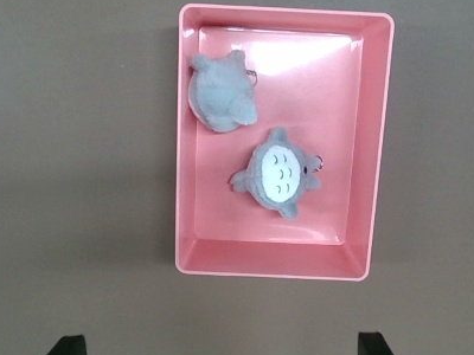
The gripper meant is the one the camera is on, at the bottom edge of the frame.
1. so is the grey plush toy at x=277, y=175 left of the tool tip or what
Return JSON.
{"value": false}
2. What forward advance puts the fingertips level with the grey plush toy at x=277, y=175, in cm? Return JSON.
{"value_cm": 41.3}
